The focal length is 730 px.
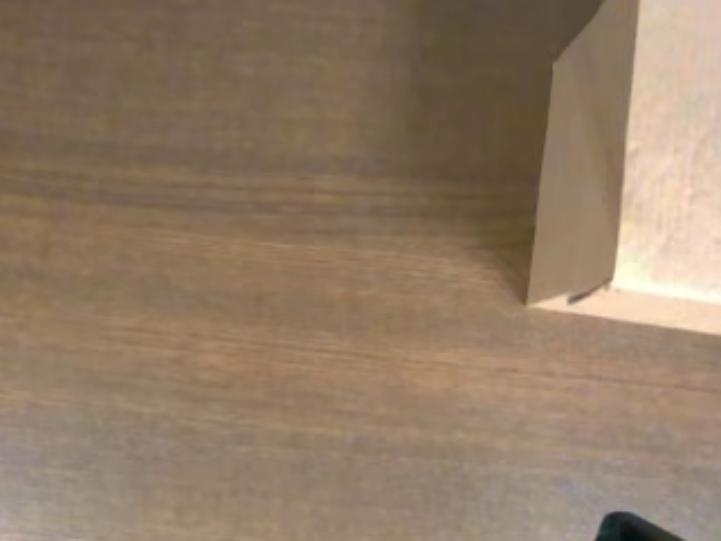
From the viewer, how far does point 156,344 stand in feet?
1.201

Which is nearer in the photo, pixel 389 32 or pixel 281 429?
pixel 281 429

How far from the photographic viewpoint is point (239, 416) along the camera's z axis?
0.365 meters

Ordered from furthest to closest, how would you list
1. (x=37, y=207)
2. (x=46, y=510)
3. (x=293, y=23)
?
(x=293, y=23), (x=37, y=207), (x=46, y=510)

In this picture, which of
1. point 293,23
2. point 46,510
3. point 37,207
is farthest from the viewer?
point 293,23

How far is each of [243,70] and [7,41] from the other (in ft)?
0.441

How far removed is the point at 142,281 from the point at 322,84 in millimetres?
144

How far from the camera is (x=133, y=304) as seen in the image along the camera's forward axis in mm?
368

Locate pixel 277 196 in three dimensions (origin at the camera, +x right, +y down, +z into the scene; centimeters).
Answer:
(-4.5, -3.9, 38.6)

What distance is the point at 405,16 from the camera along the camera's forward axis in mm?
411

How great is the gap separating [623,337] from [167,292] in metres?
0.234

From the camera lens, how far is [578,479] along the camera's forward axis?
0.377 metres

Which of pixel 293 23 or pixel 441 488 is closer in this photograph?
pixel 441 488

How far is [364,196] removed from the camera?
1.283ft

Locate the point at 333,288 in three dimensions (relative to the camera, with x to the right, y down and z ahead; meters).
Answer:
(-0.015, 0.009, 0.381)

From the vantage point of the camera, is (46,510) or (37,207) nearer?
(46,510)

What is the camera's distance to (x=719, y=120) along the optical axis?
1.000 ft

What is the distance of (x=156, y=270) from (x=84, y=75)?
118 millimetres

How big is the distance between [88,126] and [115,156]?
2.3cm

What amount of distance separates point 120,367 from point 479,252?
195 millimetres

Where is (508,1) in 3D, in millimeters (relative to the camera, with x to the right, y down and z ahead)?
(78, -147, 419)

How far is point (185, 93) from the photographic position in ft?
1.282

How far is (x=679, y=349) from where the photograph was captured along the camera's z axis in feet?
1.292
